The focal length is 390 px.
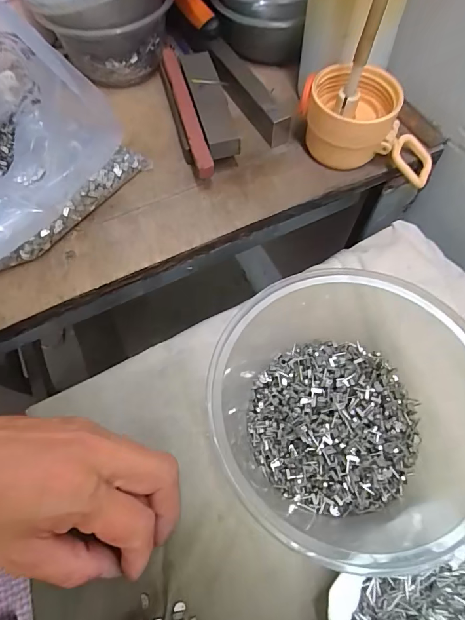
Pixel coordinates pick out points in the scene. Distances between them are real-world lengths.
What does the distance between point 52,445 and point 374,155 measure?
0.29m

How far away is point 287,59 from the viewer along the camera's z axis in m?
0.36

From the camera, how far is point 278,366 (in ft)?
0.84

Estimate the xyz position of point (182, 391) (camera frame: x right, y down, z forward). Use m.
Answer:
(-0.033, 0.054, 0.260)

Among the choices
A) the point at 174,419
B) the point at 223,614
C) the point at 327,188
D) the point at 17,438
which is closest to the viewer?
the point at 17,438

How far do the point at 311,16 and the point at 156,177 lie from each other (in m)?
0.17

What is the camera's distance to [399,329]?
236 millimetres

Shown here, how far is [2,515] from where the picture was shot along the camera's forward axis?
161mm

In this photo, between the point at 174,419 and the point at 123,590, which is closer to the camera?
the point at 123,590

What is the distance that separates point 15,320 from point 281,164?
0.745 ft

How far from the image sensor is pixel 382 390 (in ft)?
0.78

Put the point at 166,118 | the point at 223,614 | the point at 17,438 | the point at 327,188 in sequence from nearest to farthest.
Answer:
the point at 17,438 → the point at 223,614 → the point at 327,188 → the point at 166,118

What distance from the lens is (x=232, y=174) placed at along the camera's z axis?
0.31m

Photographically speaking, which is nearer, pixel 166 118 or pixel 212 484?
pixel 212 484

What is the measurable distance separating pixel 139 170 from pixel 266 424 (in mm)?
214

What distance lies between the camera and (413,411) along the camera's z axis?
0.24m

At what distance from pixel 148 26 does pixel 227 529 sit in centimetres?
36.7

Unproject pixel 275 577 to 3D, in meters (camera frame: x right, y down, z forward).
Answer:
(0.023, 0.144, 0.211)

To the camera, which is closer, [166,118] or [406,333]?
[406,333]

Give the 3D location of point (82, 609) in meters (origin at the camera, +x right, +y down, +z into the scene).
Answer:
(-0.076, 0.151, 0.198)

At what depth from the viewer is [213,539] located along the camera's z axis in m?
0.22

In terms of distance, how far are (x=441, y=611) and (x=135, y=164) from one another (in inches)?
13.37

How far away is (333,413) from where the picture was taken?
0.23 meters
